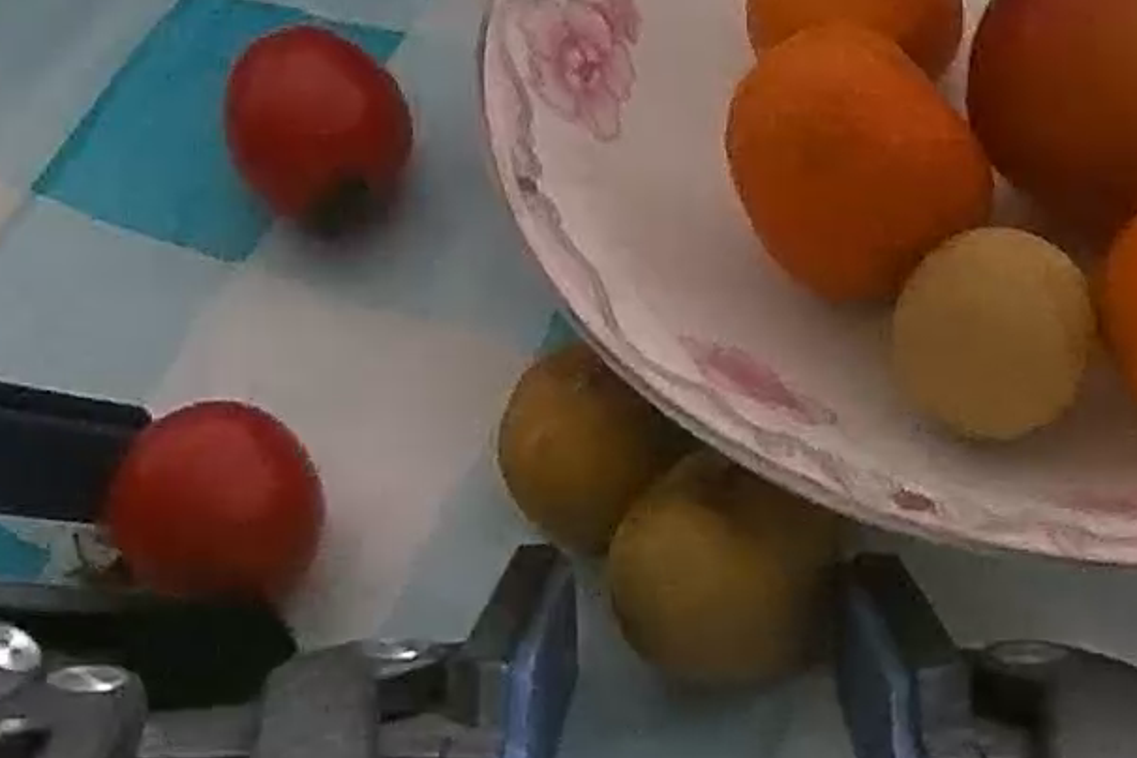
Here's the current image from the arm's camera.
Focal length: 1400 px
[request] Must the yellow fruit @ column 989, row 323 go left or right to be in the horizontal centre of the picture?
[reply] Left.
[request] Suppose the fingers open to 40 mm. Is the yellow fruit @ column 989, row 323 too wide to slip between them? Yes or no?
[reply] No.
